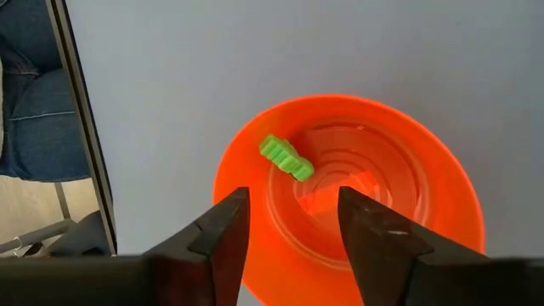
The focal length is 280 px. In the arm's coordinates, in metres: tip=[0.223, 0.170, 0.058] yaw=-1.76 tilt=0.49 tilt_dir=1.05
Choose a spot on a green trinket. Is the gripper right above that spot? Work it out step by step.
Green trinket: pixel (286, 159)
Where the gripper would land: (332, 166)
Gap right in the picture ≈ -0.019 m
Gap up in the picture ≈ 0.007 m
Picture right, in the arm's axes = (cos(yaw), sin(yaw)) = (cos(-1.76), sin(-1.76)) = (-0.188, -0.982)
Picture up, in the arm's axes = (-sin(yaw), cos(yaw)) = (0.982, -0.188)
Move = gap right · picture right + gap up · picture up = -0.019 · (-0.188, -0.982) + 0.007 · (0.982, -0.188) = (0.010, 0.017) m
Target = tip + move = (0.223, 0.170) + (0.010, 0.017) = (0.233, 0.187) m
Length of the move = √(0.010² + 0.017²) = 0.01972 m
Lined up (within 0.02 m)? 0.01972 < 0.02, so yes
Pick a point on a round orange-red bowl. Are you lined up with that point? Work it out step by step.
Round orange-red bowl: pixel (319, 216)
Where the gripper would land: (332, 166)
Gap right in the picture ≈ -0.008 m
Gap up in the picture ≈ -0.033 m
Picture right, in the arm's axes = (cos(yaw), sin(yaw)) = (cos(-1.76), sin(-1.76)) = (-0.188, -0.982)
Picture up, in the arm's axes = (-sin(yaw), cos(yaw)) = (0.982, -0.188)
Move = gap right · picture right + gap up · picture up = -0.008 · (-0.188, -0.982) + (-0.033) · (0.982, -0.188) = (-0.031, 0.014) m
Target = tip + move = (0.223, 0.170) + (-0.031, 0.014) = (0.192, 0.184) m
Length of the move = √((-0.031)² + 0.014²) = 0.034 m
Lined up (within 0.02 m)? 0.034 ≥ 0.02, so no
